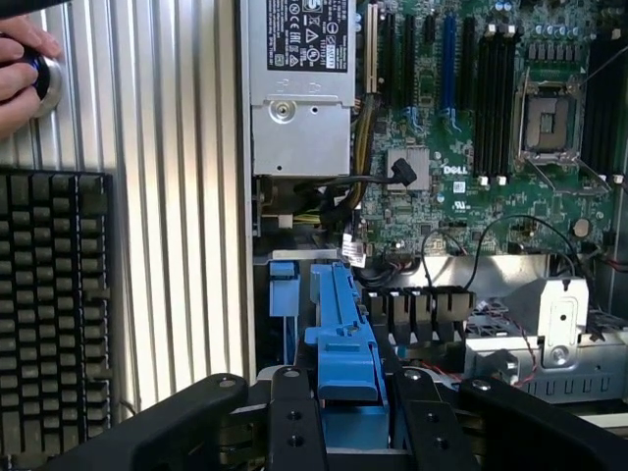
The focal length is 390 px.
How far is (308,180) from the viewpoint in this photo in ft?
1.063

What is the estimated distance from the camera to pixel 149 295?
0.423m

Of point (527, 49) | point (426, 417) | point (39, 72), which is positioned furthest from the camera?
point (527, 49)

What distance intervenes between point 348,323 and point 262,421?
0.057m

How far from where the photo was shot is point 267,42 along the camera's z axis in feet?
0.770

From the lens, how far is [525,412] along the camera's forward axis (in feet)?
0.297

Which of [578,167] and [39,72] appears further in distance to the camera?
[578,167]

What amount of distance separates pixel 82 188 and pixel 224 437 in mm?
351

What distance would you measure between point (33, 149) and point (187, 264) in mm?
193

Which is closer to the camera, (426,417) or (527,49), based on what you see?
(426,417)

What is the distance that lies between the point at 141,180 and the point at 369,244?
0.251 metres

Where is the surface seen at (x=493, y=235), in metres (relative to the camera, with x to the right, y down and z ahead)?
(0.200, -0.005, 0.428)

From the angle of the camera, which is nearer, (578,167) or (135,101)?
(135,101)

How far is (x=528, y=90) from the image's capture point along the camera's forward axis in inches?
15.94

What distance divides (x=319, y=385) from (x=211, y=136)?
0.347 meters

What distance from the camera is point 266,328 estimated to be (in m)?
0.314

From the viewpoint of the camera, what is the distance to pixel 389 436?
0.110m

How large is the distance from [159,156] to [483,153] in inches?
13.53

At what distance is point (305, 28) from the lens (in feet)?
0.776

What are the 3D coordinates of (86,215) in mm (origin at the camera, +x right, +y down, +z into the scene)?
(-222, -24, 376)

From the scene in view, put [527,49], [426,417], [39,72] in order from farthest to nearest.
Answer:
[527,49], [39,72], [426,417]

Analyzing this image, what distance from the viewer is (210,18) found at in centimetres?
39.4

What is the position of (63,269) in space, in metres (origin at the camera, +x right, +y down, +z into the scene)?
(-0.243, 0.029, 0.371)
